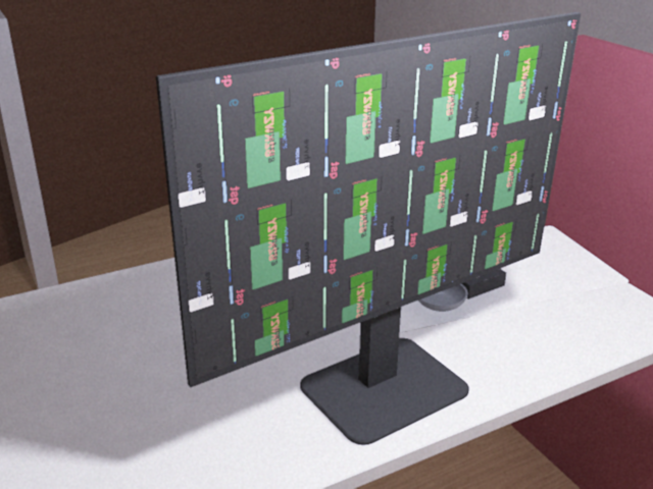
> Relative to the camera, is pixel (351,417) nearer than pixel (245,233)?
No
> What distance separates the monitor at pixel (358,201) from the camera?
Estimated at 92.1 cm.
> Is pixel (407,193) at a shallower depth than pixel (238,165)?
No
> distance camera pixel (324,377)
It's about 112.4 cm away.
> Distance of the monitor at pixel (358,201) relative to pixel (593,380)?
Estimated: 51.9 cm.
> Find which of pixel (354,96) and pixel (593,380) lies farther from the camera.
Pixel (593,380) is farther.
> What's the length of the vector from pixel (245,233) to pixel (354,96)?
They're about 20.4 cm apart.
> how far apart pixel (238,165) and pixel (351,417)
Around 43.5 cm.
